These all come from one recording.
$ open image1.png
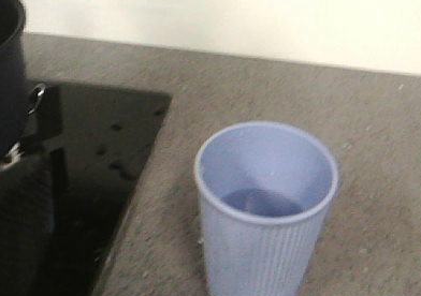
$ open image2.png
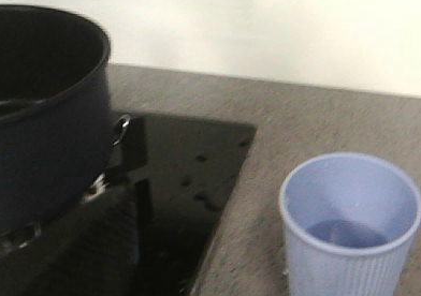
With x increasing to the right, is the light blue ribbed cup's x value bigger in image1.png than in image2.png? no
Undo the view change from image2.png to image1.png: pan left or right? left
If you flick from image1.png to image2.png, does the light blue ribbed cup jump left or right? right
